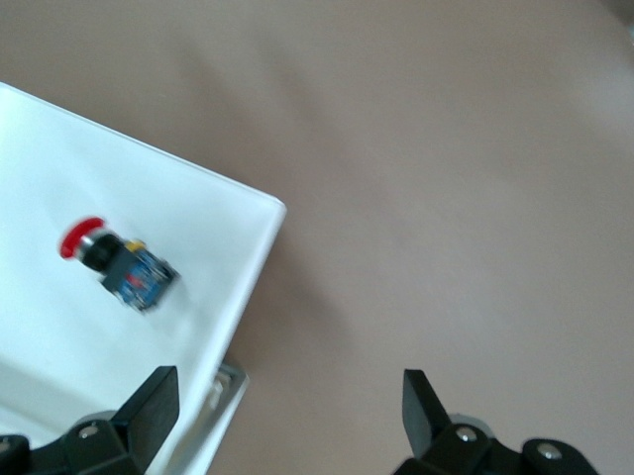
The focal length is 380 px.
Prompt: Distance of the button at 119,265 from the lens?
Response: Depth: 27.5 cm.

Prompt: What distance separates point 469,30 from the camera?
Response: Maybe 42.9 cm.

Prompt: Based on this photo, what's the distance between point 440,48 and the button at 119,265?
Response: It comes to 39.8 cm.

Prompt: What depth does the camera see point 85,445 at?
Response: The depth is 10.0 cm.

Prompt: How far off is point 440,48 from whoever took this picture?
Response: Its depth is about 43.1 cm.

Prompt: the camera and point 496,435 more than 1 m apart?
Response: No.

